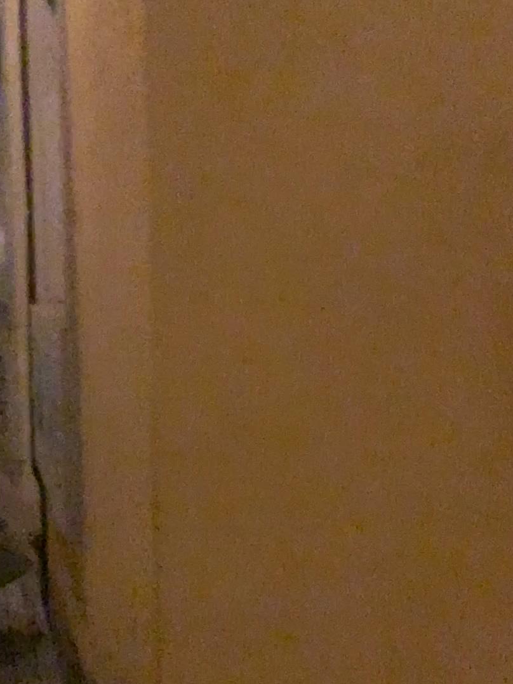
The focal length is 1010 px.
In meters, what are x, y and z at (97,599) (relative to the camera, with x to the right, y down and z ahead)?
(-0.47, 0.76, 2.95)

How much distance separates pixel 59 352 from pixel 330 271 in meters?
1.60

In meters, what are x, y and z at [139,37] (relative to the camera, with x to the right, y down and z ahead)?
(-0.22, -0.57, 1.90)

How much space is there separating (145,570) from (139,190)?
30.3 inches

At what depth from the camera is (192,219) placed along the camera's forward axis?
1.90 meters

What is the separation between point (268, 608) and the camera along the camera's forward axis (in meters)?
1.97

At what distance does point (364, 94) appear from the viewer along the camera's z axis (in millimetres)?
1856

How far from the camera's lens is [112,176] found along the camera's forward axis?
9.05 feet

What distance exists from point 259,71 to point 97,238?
1190 millimetres

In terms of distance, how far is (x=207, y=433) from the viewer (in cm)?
195

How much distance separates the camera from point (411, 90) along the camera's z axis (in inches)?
72.7

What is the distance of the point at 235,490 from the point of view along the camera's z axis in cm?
195

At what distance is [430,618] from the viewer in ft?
6.36

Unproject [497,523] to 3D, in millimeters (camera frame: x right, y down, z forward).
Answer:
(459, 346, 1910)

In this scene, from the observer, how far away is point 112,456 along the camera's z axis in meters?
2.88

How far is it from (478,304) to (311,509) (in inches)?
19.7
